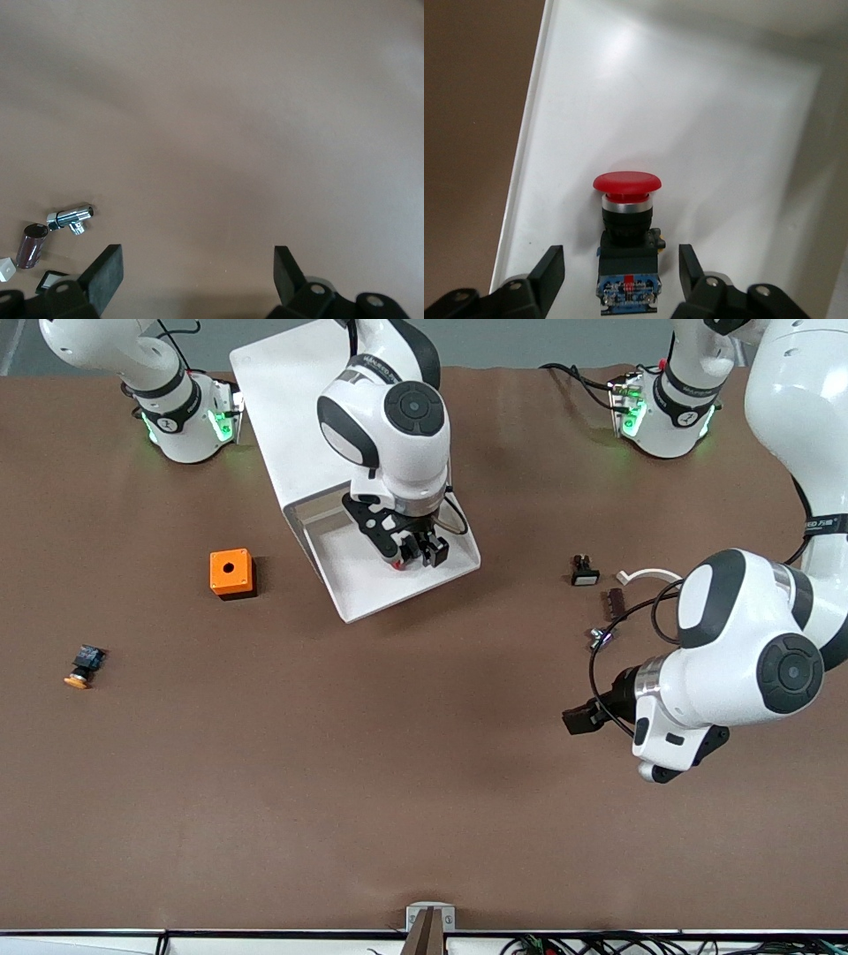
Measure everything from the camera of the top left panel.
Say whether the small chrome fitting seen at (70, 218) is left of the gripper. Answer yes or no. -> Yes.
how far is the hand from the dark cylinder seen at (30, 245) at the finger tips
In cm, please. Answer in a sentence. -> The separation between the fingertips and the dark cylinder seen at (30, 245) measures 31.9 cm.
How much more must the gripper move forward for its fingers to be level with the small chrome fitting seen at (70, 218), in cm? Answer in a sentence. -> The forward offset of the small chrome fitting seen at (70, 218) from the gripper's fingertips along the tool axis is 19.0 cm.
